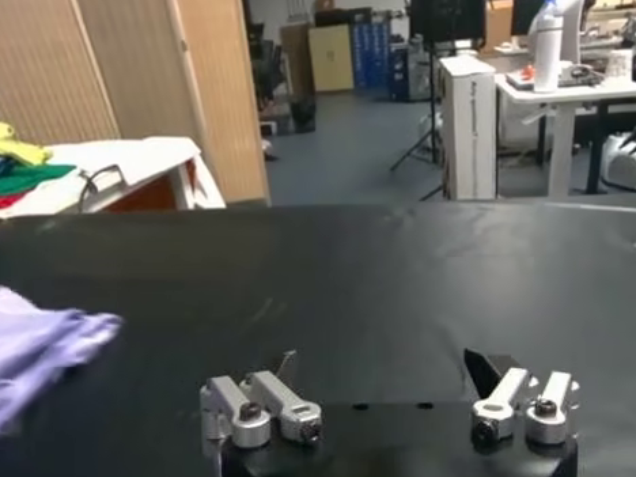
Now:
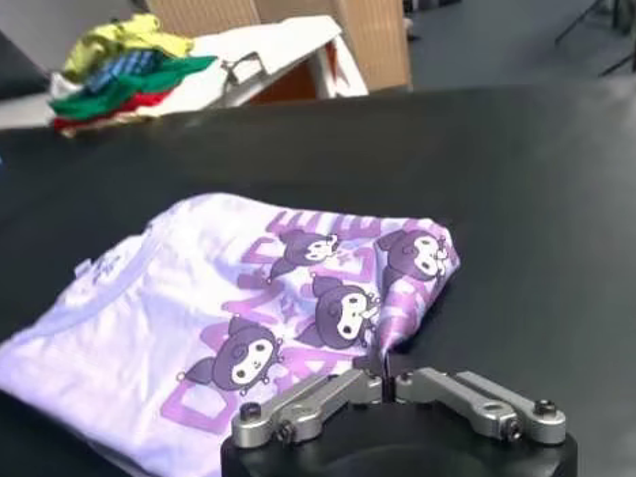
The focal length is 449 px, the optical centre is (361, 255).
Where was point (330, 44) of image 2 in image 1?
[190, 161]
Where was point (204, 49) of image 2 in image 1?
[62, 159]
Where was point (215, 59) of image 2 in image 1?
[73, 168]
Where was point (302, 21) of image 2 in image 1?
[163, 140]
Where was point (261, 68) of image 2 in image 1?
[121, 179]
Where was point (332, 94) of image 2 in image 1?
[190, 205]
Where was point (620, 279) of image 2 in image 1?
[380, 331]
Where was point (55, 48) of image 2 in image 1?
out of view
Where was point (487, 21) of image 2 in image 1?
[335, 149]
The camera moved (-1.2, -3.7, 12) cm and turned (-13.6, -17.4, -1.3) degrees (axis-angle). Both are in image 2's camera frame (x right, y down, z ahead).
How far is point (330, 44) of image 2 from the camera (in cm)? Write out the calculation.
In image 1: (190, 161)
Lens distortion: small
Without the rotation = (190, 161) rotated by (13.6, 17.4, 1.3) degrees = (330, 49)
Parallax in y = 49 - 44 = 5 px, too small to triangulate
Depth ≈ 116.0 cm
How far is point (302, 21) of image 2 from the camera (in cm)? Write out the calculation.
In image 1: (163, 140)
Lens distortion: small
Without the rotation = (163, 140) rotated by (13.6, 17.4, 1.3) degrees = (304, 28)
Parallax in y = 28 - 21 = 7 px, too small to triangulate
Depth ≈ 114.0 cm
